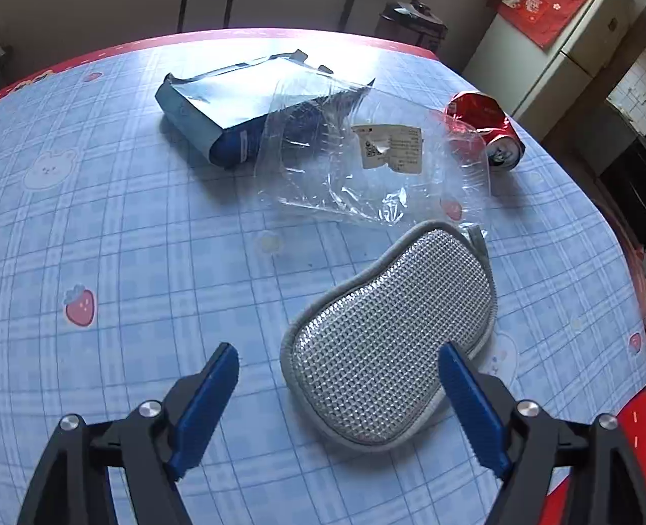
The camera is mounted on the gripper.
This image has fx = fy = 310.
| the surface at (440, 302) camera depth | 180 millimeters |
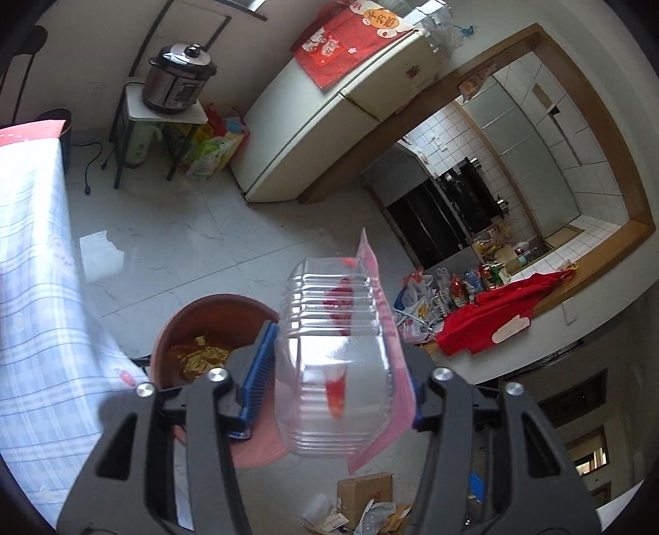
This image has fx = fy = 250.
| the surface at (276, 150) camera depth | 1247 millimeters |
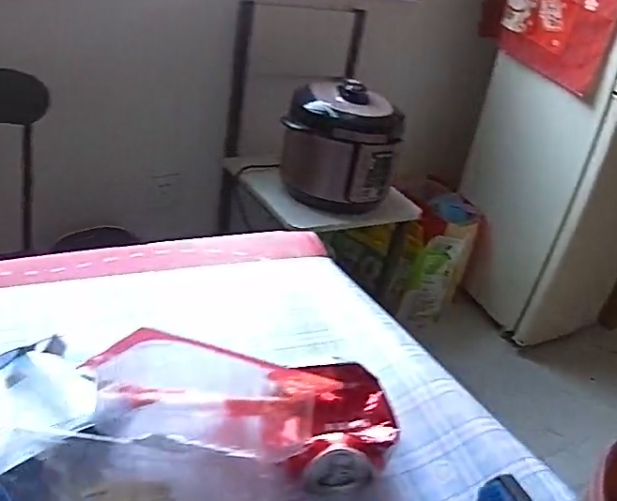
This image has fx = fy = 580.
| the surface at (554, 394) camera depth | 1615 millimeters |
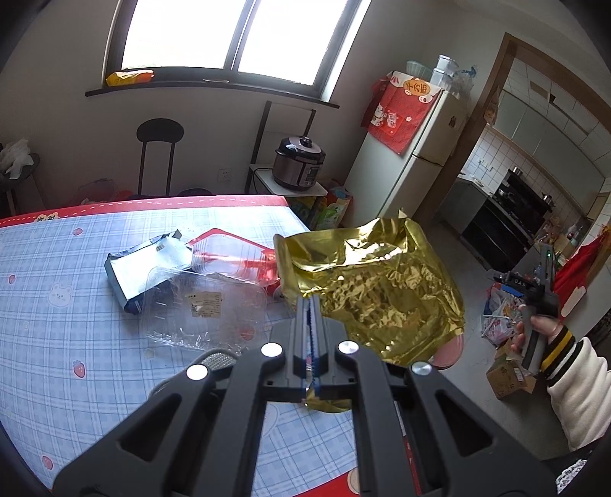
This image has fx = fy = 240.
| the surface at (333, 299) camera depth | 125 millimeters |
